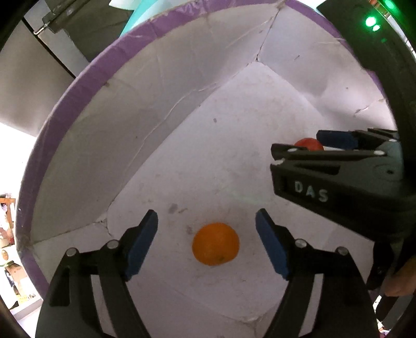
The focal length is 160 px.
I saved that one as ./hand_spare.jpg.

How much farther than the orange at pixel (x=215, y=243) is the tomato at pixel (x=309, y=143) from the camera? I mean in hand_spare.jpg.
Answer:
21mm
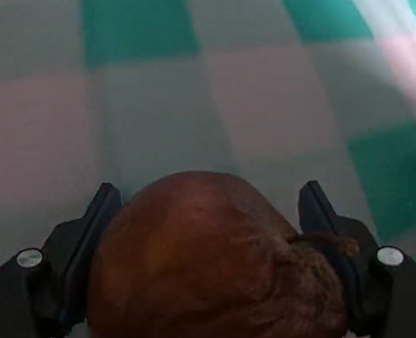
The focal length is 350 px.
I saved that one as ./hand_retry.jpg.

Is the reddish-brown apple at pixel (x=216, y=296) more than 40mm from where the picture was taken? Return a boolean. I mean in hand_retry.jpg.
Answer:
true
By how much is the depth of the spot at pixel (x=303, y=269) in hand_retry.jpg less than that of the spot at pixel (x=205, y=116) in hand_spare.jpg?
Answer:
91mm
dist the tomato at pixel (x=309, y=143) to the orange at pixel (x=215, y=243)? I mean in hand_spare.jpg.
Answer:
136mm
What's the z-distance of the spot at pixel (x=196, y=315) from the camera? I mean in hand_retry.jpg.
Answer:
68mm
